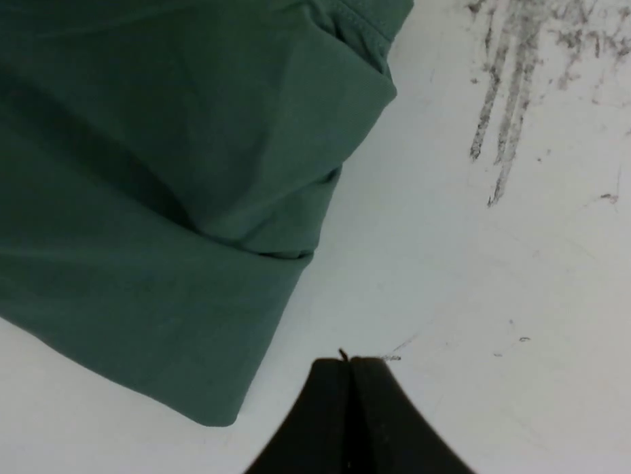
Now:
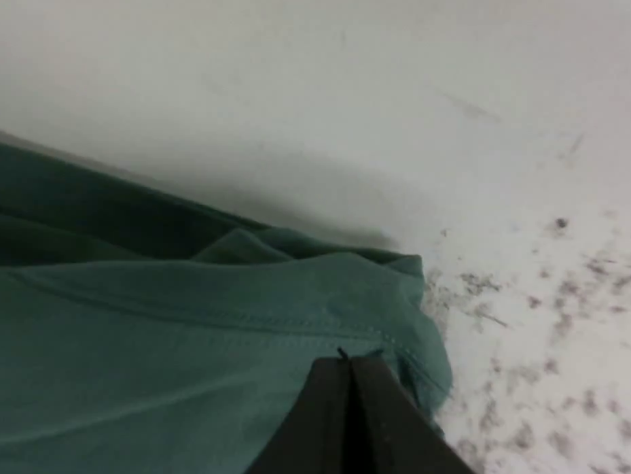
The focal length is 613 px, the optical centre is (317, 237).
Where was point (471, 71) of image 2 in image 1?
out of view
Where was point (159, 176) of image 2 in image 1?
out of view
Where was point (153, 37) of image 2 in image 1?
out of view
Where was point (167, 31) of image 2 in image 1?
out of view
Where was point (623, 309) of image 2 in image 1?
out of view
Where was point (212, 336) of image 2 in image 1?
out of view
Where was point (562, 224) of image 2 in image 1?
out of view
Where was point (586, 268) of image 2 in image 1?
out of view
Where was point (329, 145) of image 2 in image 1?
out of view
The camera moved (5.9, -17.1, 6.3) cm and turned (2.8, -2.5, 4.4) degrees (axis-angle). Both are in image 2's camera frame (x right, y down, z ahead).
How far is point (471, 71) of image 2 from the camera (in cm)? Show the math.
Same point in image 1: out of view, so can't triangulate
Depth by eye ~ 18.9 cm
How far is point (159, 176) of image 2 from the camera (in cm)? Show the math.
Same point in image 1: out of view, so can't triangulate
Depth by eye ~ 20.8 cm
